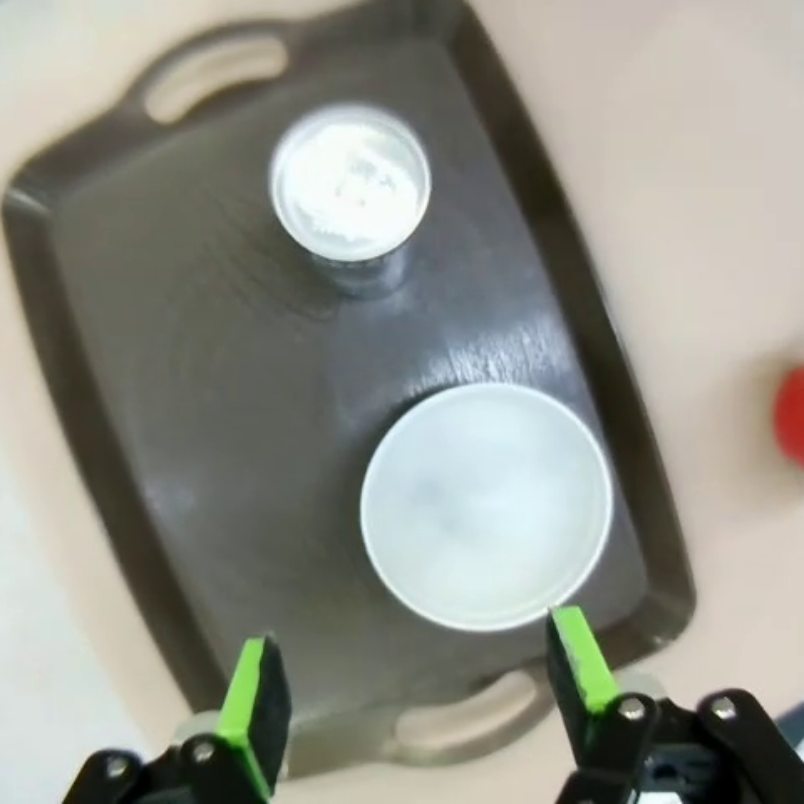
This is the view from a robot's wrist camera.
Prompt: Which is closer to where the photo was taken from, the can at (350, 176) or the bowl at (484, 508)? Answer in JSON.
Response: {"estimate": "can"}

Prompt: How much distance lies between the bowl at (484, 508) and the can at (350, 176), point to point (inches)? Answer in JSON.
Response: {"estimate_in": 7.4}

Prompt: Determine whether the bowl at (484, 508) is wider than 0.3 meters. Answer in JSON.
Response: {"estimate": false}

